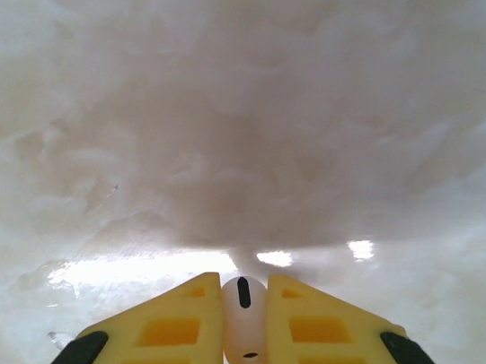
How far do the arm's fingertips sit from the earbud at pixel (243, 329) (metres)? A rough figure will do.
0.01 m
